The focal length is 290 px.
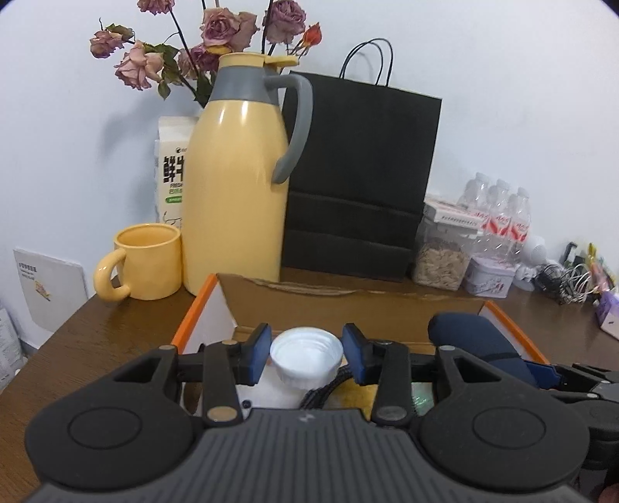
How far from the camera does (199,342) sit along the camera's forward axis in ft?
0.693

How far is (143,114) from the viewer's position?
500 mm

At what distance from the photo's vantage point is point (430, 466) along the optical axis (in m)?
0.041

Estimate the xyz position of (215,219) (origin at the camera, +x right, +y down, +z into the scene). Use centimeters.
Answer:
(-10.6, -4.5, 31.9)

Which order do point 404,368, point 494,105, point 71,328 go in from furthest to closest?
1. point 494,105
2. point 71,328
3. point 404,368

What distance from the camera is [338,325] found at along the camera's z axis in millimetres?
312

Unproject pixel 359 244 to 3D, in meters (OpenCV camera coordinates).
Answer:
(0.086, -0.023, 0.475)

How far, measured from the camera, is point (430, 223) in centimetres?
44.5

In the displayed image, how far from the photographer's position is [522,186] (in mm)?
529

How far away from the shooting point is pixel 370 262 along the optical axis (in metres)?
0.484

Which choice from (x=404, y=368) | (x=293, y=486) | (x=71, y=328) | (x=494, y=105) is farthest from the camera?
(x=494, y=105)

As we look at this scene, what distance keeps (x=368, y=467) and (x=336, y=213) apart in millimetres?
436

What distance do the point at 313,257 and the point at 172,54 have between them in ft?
1.407

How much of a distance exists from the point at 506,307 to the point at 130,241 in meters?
0.652

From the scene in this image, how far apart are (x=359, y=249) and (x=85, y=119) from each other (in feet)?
2.350

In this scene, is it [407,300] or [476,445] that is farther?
[407,300]

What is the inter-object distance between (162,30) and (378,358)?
71.1 cm

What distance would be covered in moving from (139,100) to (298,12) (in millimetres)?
409

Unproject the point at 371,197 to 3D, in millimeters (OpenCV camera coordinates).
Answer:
(102, -99, 451)

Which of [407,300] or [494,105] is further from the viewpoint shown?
[494,105]

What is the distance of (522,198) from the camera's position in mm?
511

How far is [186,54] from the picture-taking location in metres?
0.359

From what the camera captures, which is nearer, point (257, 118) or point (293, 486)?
point (293, 486)
